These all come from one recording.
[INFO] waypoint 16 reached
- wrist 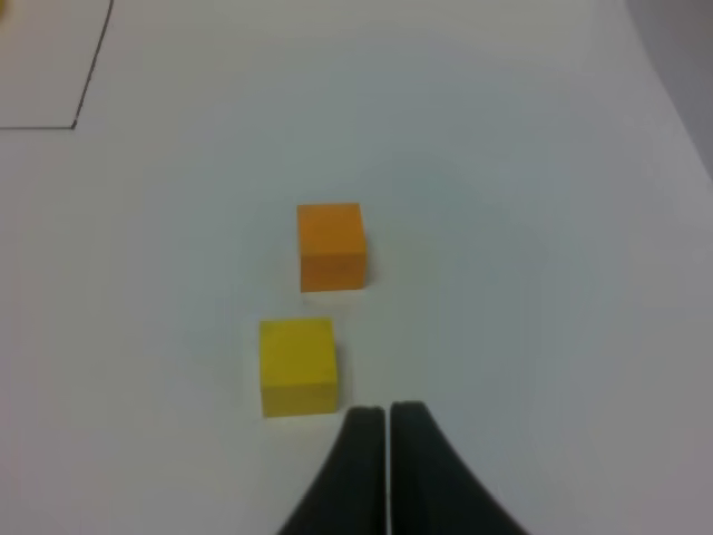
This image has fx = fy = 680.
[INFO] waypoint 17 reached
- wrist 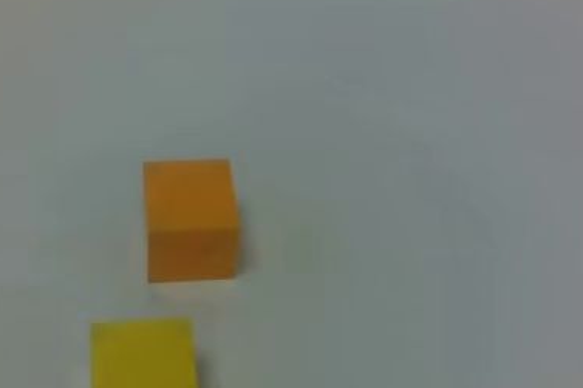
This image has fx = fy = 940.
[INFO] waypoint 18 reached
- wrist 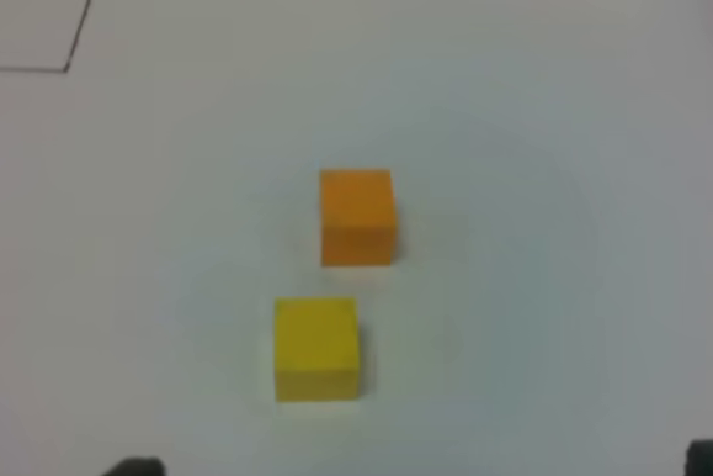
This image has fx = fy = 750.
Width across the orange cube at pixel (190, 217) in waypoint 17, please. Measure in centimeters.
4.1 cm wide.
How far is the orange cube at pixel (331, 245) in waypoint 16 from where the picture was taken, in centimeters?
The camera is 41.0 cm from the orange cube at pixel (331, 245) in waypoint 16.
